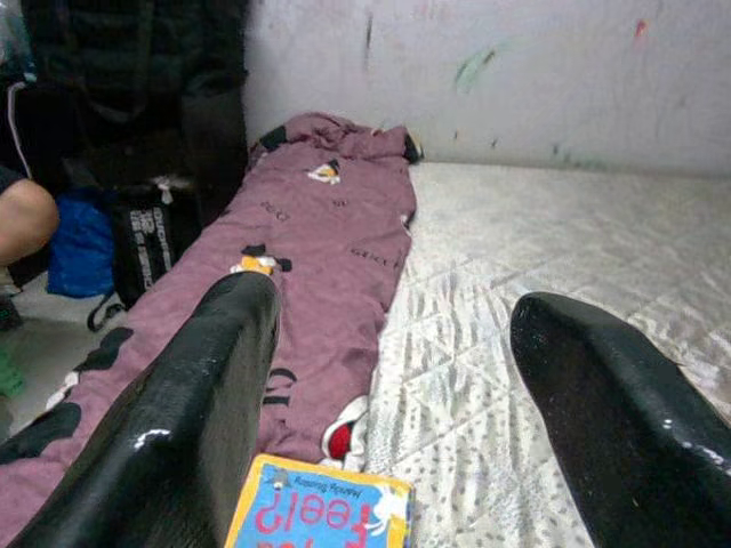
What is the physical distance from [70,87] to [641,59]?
139.9 centimetres

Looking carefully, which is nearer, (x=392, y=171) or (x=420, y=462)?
(x=420, y=462)

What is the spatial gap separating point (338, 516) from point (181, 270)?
1.790ft

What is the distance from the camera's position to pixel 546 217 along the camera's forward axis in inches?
41.61

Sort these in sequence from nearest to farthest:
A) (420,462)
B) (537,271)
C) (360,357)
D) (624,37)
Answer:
(420,462)
(360,357)
(537,271)
(624,37)

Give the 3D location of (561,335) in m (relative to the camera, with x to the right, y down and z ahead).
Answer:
(0.035, 0.011, 0.084)

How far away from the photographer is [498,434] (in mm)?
529

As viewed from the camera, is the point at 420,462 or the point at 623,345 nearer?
the point at 623,345

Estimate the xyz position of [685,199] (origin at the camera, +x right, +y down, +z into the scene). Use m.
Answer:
(0.792, -0.183, 1.162)

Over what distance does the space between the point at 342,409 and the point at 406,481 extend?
10.2cm

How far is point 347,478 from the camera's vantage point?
0.452 metres

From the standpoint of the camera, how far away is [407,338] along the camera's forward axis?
67.8cm

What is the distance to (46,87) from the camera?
1072mm

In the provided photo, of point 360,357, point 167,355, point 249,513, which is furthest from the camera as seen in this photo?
point 360,357

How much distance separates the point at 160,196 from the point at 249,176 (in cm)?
23.5

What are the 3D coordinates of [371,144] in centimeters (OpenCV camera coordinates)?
(0.7, -36.0, 131.3)

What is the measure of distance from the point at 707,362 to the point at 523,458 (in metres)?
0.334

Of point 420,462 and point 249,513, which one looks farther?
point 420,462

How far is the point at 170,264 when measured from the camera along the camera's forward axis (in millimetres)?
1277

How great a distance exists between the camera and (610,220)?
104.0 cm

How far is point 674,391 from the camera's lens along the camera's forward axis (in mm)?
62

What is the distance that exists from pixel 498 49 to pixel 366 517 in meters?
1.225

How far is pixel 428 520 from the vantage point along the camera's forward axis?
17.43 inches
